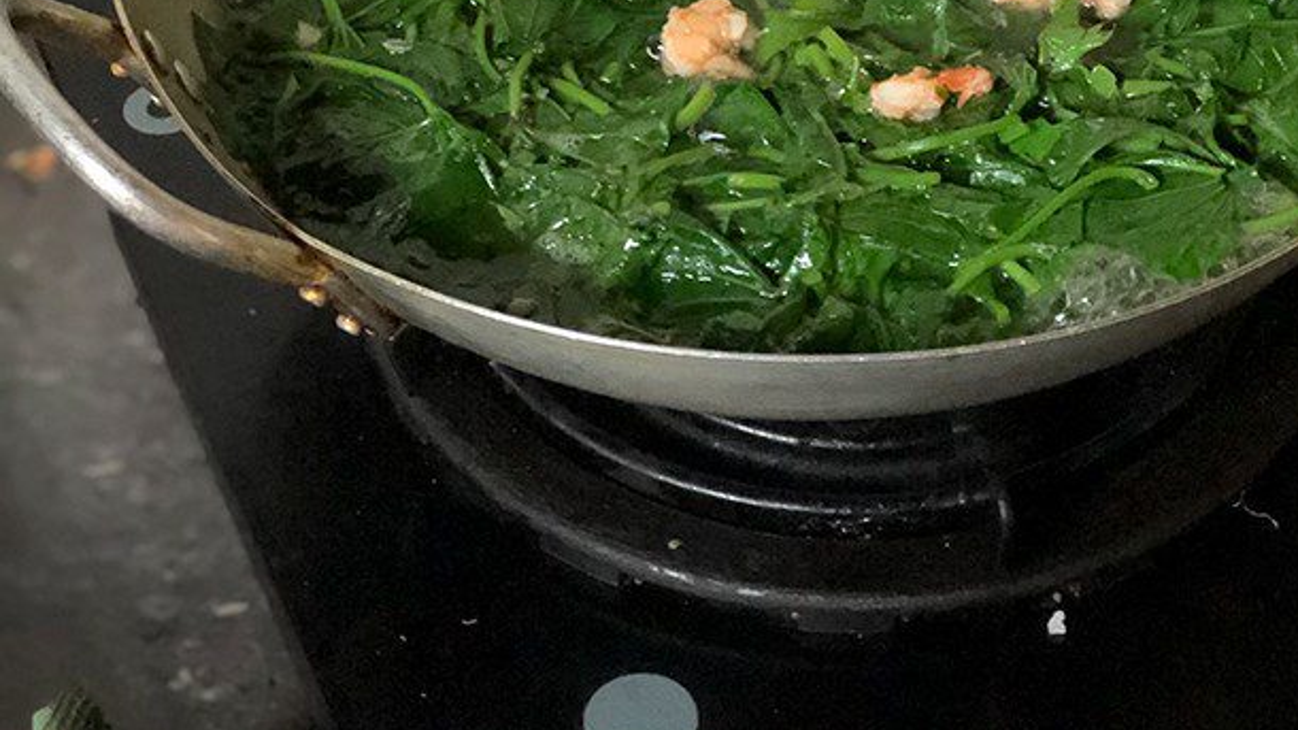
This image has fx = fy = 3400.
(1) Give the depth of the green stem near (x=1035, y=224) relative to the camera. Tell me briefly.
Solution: Roughly 69.0 cm.
